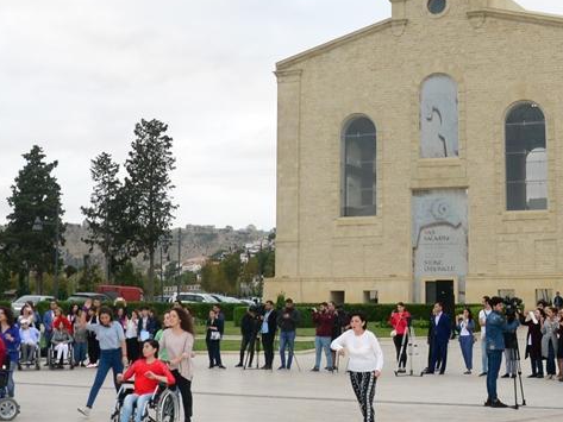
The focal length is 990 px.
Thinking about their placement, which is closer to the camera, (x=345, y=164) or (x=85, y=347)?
(x=85, y=347)

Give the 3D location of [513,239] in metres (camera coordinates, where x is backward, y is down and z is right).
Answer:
(-47.02, 1.39, 11.20)

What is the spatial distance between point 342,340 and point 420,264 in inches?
1405

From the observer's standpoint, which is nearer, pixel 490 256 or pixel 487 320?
pixel 487 320

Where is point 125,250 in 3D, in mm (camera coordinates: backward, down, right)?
(-80686, 3142, -12487)

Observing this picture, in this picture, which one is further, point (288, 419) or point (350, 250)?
point (350, 250)

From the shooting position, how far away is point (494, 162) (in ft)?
157

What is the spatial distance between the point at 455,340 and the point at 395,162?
15258 millimetres

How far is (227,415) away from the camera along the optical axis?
15674 millimetres

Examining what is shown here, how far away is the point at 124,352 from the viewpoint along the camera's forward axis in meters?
16.0

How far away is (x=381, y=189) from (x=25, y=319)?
1084 inches

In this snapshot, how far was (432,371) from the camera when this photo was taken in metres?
24.5

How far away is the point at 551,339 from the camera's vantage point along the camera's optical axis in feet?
75.9

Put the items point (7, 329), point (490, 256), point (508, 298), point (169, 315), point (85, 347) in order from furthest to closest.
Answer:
point (490, 256)
point (85, 347)
point (508, 298)
point (7, 329)
point (169, 315)

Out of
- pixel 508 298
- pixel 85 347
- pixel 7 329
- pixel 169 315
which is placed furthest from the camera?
pixel 85 347

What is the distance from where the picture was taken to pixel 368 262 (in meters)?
50.0

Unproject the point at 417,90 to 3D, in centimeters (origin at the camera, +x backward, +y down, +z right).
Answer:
(-4985, -613, 692)

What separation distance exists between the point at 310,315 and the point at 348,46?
15.0 meters

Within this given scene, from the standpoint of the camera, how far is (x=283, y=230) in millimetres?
52428

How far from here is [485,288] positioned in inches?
1842

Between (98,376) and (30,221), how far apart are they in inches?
2636

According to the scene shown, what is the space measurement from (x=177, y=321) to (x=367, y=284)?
36421mm

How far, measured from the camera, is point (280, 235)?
173 ft
